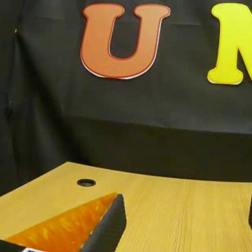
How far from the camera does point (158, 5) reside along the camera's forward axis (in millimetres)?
746

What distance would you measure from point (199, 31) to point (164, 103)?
0.901 feet

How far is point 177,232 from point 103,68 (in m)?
0.56

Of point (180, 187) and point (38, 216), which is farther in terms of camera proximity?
point (180, 187)

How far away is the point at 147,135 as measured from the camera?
30.29 inches

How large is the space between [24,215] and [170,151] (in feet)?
1.51

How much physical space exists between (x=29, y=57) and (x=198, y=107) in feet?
1.88

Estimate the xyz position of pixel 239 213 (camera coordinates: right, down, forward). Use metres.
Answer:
(0.237, 0.230, 0.519)

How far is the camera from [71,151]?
2.763 feet

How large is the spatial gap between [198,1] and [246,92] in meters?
0.36

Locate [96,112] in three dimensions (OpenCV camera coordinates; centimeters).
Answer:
(-9.0, -4.6, 79.3)

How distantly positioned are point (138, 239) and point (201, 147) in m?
0.40

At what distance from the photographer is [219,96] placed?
723mm

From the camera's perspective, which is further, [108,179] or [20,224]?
[108,179]

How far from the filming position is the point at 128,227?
0.48m

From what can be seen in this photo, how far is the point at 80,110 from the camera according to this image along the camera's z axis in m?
0.80

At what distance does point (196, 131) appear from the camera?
0.73m

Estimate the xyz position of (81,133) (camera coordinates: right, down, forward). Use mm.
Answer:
(-139, 28, 815)

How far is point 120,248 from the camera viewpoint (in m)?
0.41

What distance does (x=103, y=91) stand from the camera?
78.6cm
